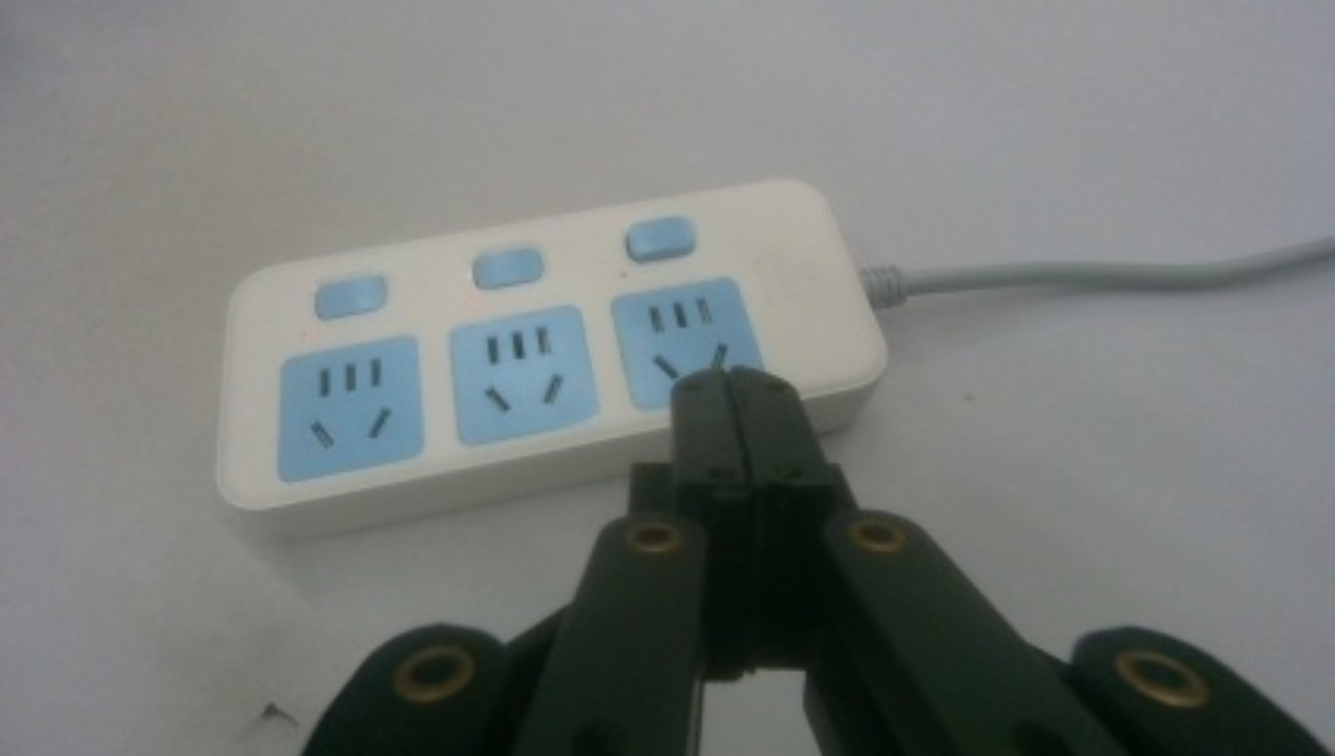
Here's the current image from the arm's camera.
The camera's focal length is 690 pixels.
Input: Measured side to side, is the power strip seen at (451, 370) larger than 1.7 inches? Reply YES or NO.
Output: YES
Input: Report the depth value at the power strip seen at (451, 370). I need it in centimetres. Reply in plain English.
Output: The distance between the lens and the power strip seen at (451, 370) is 17.1 centimetres.
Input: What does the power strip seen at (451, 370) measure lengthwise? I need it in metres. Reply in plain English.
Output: Judging from the image, the power strip seen at (451, 370) is about 0.165 metres long.
